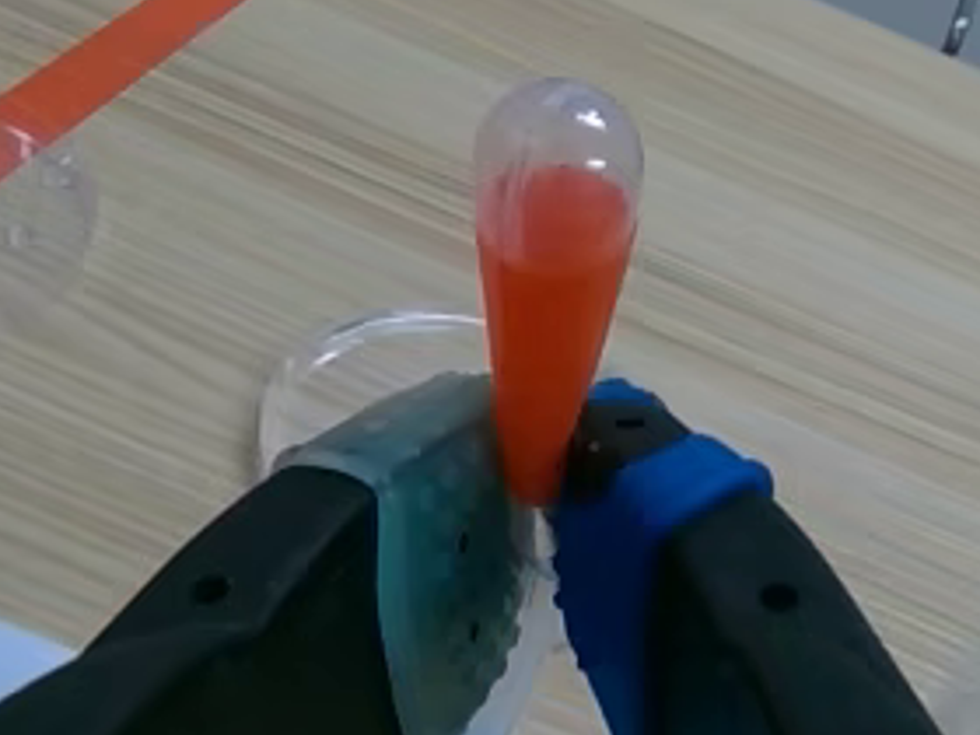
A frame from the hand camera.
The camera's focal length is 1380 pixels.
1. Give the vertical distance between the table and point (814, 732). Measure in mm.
It's 153 mm up.
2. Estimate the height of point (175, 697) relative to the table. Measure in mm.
It's 143 mm up.
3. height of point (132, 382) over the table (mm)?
It's 0 mm up.
